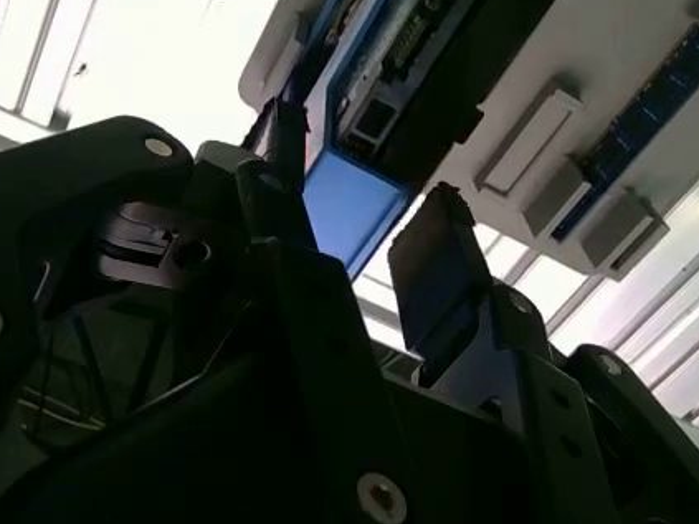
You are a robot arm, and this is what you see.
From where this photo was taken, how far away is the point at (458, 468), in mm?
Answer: It's 83 mm away.
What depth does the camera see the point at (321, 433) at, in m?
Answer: Estimated at 0.068 m.
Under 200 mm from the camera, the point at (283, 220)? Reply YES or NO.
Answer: YES
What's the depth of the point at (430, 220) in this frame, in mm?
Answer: It's 147 mm away.
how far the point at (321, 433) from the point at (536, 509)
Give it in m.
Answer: The distance is about 0.027 m.
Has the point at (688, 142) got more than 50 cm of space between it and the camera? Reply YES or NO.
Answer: NO
